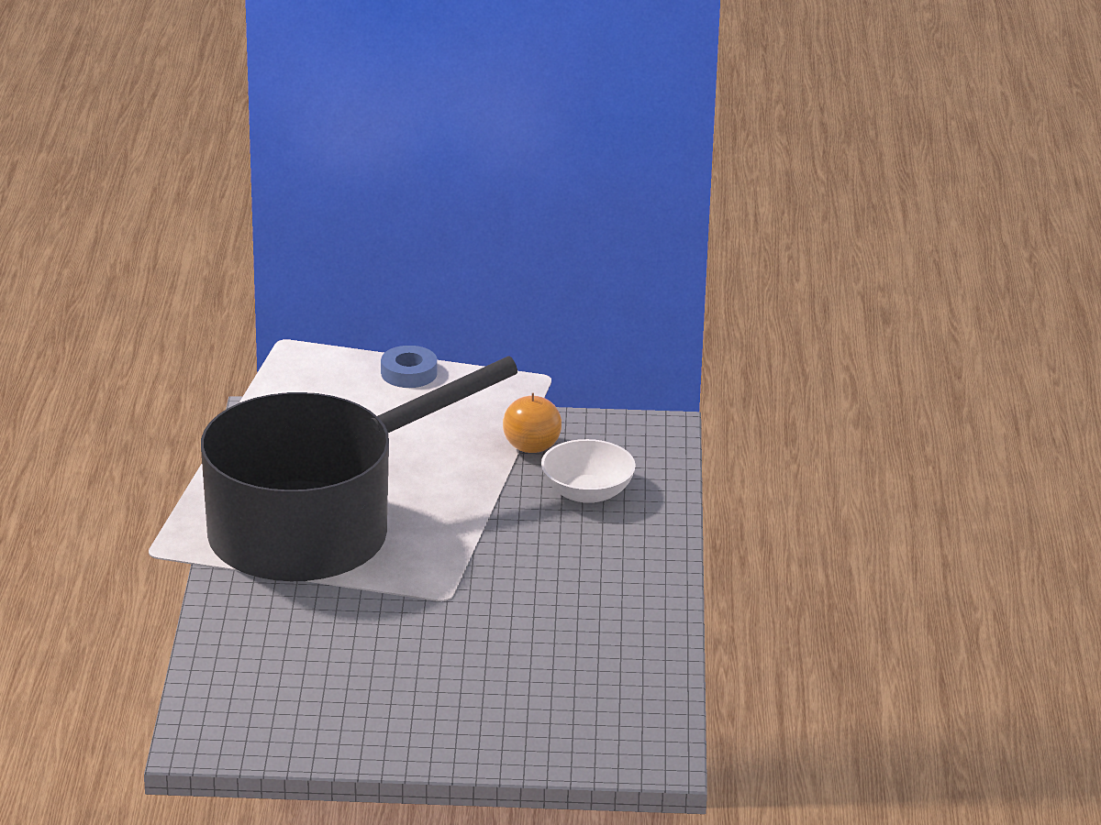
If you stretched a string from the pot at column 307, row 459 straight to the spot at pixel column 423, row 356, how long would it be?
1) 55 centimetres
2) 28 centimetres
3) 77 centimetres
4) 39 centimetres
2
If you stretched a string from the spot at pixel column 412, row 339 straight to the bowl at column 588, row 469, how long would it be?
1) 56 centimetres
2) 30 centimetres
1
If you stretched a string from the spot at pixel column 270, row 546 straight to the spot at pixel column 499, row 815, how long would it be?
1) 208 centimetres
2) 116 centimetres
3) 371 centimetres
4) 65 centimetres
2
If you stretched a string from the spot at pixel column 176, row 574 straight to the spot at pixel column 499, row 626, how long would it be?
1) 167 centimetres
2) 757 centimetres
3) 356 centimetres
1
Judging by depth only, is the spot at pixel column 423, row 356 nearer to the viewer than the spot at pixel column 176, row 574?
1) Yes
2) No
1
